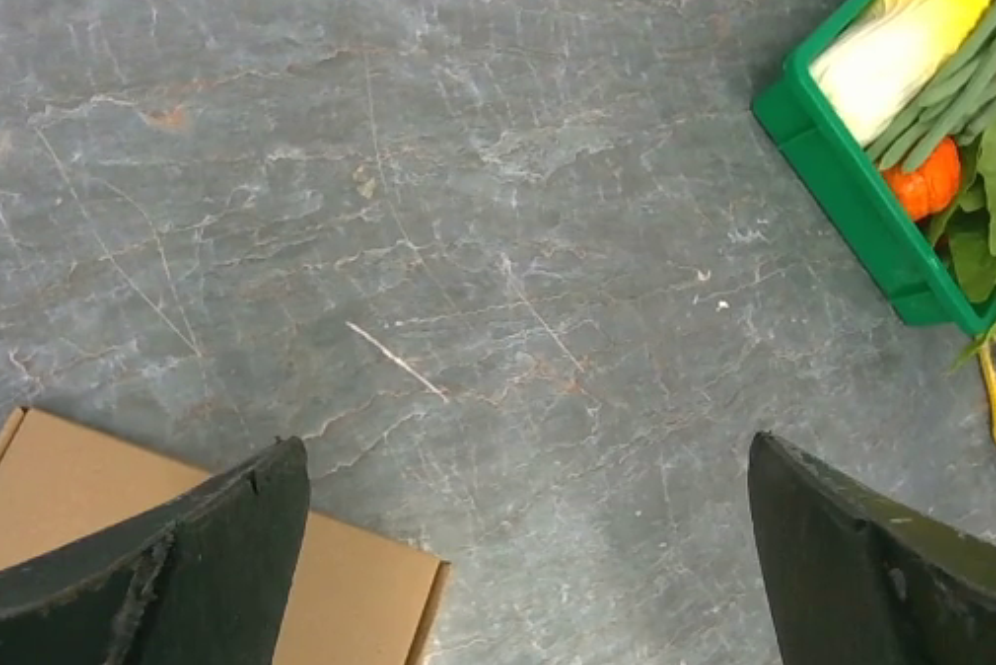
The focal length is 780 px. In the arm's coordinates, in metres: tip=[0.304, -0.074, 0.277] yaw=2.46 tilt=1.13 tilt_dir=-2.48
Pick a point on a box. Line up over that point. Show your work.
Box: at (363, 598)
Spot straight below the gripper: (295, 498)
Offset right in the picture: about 0.029 m
Offset up in the picture: about -0.046 m
Picture right, in the arm's axes = (cos(yaw), sin(yaw)) = (cos(2.46), sin(2.46)) = (-0.777, 0.630)
Picture up, in the arm's axes = (-sin(yaw), cos(yaw)) = (-0.630, -0.777)
Move = offset right * picture right + offset up * picture up = 0.029 * (-0.777, 0.630) + (-0.046) * (-0.630, -0.777) = (0.006, 0.054) m
Goal = tip + move = (0.304, -0.074) + (0.006, 0.054) = (0.310, -0.020) m
Distance to move = sqrt(0.006^2 + 0.054^2) = 0.054 m
Lined up before the move (within 0.02 m)? 0.054 >= 0.02, so no
